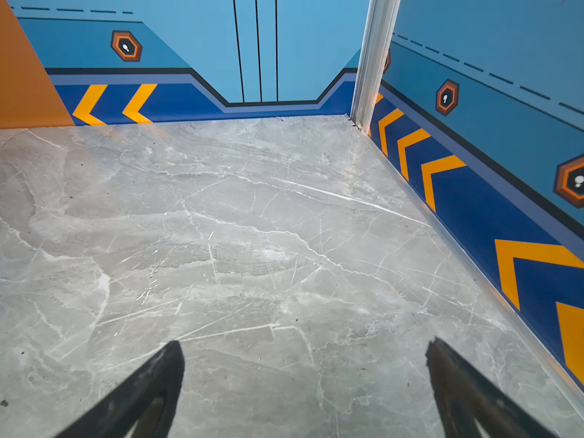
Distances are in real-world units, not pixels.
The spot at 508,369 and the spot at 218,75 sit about 22.4 inches from each other.
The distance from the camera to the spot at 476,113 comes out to 11.8 inches.
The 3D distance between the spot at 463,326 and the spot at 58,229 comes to 17.1 inches.
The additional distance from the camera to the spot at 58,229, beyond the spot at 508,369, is 3.7 inches.
